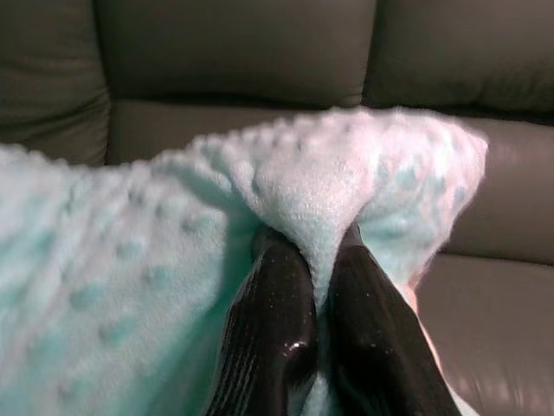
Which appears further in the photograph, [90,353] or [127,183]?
[127,183]

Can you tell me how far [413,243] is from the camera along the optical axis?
0.127 metres

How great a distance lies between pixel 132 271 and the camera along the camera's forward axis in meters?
0.101

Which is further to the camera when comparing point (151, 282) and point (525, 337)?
point (525, 337)

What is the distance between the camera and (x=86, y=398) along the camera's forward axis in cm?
8.5

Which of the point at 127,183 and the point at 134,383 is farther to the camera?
the point at 127,183

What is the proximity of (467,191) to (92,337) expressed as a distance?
0.436 ft

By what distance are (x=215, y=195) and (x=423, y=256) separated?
0.081 metres

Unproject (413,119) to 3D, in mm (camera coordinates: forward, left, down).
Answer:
(140, -54, -33)

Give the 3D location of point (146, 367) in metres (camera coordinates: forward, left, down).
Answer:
(0.088, 0.032, 0.040)

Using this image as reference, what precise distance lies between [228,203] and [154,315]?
1.46 inches

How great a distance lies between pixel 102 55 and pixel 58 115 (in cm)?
16.9

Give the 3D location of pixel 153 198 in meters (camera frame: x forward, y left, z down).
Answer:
(0.128, 0.044, -0.002)

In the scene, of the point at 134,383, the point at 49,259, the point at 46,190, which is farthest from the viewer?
the point at 46,190

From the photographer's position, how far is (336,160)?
0.095 meters

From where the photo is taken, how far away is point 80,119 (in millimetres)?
810

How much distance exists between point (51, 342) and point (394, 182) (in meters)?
0.104

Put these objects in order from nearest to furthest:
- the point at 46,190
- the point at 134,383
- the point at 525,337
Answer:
the point at 134,383
the point at 46,190
the point at 525,337

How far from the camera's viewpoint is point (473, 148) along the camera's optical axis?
141 mm

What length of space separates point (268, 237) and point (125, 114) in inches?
32.42

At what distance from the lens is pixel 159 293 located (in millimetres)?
96

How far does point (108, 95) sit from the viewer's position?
81.8 centimetres

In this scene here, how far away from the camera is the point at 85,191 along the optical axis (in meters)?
0.139
